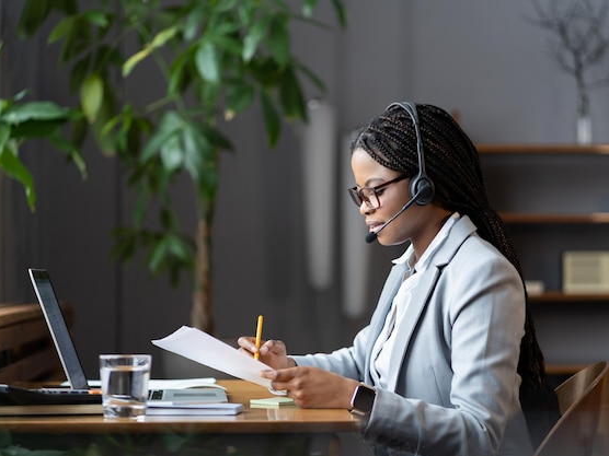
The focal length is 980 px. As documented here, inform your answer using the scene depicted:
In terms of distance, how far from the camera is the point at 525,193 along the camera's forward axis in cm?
507

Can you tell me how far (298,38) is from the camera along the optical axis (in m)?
5.14

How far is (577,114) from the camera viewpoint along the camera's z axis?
16.8ft

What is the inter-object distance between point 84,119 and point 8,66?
0.40 metres

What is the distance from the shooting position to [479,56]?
515cm

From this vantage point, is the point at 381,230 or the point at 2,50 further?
the point at 2,50

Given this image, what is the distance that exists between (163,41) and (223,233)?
1419 millimetres

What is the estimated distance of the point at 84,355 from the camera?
16.1 feet

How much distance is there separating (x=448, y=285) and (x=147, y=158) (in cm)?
226

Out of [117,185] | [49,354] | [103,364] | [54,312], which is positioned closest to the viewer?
[103,364]

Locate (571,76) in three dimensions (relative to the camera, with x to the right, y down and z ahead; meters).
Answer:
(1.39, -0.80, 5.14)

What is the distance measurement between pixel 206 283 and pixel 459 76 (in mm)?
1829

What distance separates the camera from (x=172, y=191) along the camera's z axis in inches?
198

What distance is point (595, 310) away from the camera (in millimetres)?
5129

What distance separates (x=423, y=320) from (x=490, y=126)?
3.45 m

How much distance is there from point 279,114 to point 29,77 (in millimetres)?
1222

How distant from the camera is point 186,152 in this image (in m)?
3.74

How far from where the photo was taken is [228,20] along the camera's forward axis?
13.3 feet

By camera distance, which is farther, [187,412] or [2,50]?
[2,50]

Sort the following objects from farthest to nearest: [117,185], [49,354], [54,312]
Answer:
[117,185] > [49,354] > [54,312]

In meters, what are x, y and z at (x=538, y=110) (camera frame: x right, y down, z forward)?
(1.22, -0.61, 5.14)

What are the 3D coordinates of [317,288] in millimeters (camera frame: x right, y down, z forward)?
(65, 311, 5074)

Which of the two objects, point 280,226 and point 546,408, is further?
point 280,226
